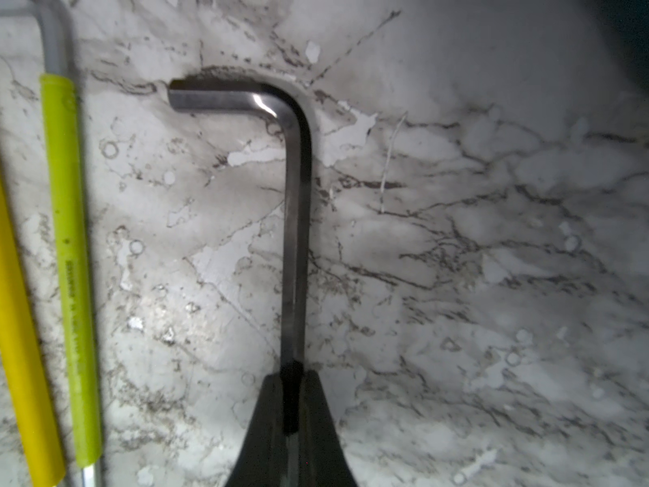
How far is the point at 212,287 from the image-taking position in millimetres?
86

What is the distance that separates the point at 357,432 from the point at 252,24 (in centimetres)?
12.7

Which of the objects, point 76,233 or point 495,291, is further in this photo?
point 495,291

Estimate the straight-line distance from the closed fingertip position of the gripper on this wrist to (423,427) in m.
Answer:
0.047

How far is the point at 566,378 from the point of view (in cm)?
10.2

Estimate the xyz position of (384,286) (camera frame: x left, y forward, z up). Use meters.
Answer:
(-0.019, 0.092, -0.013)

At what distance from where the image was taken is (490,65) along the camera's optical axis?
0.085 metres

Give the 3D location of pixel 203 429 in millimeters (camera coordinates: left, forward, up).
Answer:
(43, 93, -62)

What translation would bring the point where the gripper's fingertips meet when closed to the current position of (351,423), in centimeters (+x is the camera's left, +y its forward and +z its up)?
(-2.0, 0.3, -0.9)

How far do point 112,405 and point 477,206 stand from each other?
13.7 centimetres

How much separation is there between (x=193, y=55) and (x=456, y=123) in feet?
0.263

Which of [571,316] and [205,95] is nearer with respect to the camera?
[205,95]

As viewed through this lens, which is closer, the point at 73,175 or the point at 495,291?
the point at 73,175

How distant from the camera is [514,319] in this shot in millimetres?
98

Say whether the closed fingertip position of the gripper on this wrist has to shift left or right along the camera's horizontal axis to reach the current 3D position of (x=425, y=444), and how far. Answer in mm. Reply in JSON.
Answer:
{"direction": "right", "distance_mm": 46}

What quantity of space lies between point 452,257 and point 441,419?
5.3cm

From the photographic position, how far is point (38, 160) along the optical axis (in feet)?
0.245

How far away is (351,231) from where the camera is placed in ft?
0.289

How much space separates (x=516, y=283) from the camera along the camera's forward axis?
3.77 inches

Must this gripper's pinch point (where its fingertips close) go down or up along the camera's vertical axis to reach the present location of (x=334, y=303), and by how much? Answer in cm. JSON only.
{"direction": "up", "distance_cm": 3.1}

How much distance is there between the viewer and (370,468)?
101 mm

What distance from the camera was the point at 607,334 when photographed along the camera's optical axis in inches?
3.98

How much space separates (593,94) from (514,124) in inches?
0.89

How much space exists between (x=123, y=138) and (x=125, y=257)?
0.035 meters

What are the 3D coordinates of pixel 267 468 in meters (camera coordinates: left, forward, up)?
(0.013, 0.060, -0.046)
